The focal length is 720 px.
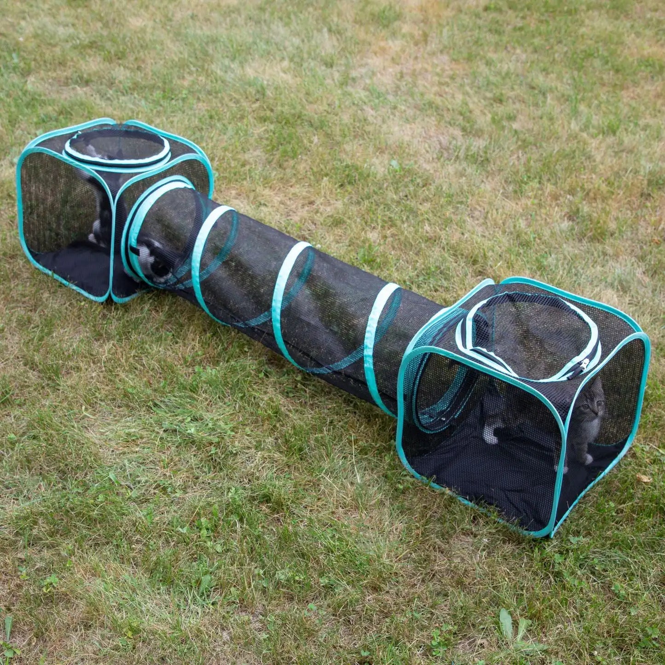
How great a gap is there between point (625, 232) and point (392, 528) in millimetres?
2609

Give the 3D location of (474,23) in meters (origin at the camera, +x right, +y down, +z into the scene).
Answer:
(1.36, -2.96, 6.86)

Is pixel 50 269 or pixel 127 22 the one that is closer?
pixel 50 269

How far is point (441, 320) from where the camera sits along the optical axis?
2861 millimetres

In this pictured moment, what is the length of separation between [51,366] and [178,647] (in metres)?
1.51

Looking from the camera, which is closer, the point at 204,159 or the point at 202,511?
the point at 202,511

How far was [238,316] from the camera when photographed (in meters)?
3.27

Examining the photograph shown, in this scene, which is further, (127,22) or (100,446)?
(127,22)

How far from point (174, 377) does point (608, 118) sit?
12.8ft

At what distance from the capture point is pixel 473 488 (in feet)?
9.12

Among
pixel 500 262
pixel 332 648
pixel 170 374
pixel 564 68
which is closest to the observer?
pixel 332 648

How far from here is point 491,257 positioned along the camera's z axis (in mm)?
4082

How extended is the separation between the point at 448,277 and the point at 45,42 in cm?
444

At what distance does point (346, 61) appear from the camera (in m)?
6.12

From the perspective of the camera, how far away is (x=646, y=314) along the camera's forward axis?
3.77m

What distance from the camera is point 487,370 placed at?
98.6 inches

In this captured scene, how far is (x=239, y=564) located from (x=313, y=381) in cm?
99

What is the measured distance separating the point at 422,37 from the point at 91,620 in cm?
580

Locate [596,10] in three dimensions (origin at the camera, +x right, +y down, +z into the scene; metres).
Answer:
(2.66, -3.24, 7.20)

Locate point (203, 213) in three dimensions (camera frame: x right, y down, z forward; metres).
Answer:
(-0.60, -0.55, 3.33)

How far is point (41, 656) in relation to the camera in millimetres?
2295

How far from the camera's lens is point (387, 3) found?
7070 mm

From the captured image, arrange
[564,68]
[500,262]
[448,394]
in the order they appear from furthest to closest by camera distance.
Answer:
1. [564,68]
2. [500,262]
3. [448,394]
